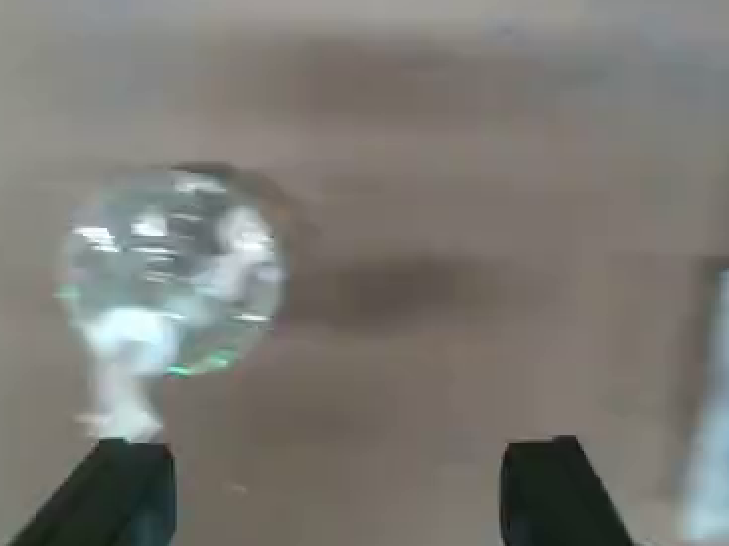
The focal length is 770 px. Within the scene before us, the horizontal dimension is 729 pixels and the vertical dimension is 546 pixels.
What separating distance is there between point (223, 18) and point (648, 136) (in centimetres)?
17.6

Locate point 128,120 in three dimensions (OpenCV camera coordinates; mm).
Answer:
(-93, -61, 303)

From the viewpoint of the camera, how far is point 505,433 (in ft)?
1.175

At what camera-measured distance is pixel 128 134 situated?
0.305 metres

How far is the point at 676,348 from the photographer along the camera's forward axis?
1.128 ft

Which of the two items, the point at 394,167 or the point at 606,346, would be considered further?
the point at 606,346

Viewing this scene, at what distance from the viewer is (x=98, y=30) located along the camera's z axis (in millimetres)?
290

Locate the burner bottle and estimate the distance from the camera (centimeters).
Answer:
(171, 273), 32.5 centimeters

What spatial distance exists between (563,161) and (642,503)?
0.582ft

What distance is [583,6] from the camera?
0.944 feet

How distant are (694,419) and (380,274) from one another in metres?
0.164

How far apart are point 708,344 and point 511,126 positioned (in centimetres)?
13.7

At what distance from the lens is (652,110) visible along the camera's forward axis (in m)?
0.303

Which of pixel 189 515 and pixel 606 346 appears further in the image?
pixel 189 515

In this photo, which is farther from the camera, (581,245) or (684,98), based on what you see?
(581,245)

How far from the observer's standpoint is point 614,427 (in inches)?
14.12

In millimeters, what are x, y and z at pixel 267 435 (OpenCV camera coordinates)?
(-44, 73, 357)

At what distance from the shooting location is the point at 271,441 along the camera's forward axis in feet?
1.176
